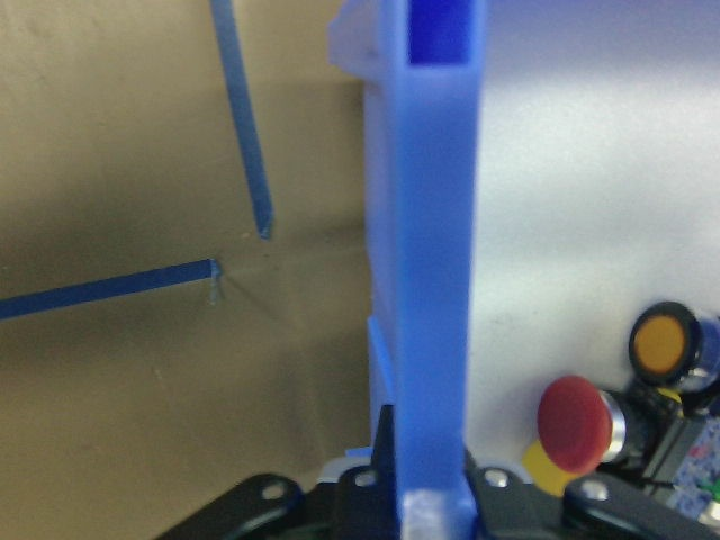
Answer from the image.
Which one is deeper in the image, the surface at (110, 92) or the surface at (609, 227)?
surface at (609, 227)
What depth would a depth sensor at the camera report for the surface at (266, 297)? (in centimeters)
28
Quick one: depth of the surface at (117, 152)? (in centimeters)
25
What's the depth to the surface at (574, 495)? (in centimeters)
11
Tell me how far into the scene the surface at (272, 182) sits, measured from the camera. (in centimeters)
27
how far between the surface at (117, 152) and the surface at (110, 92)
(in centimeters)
3
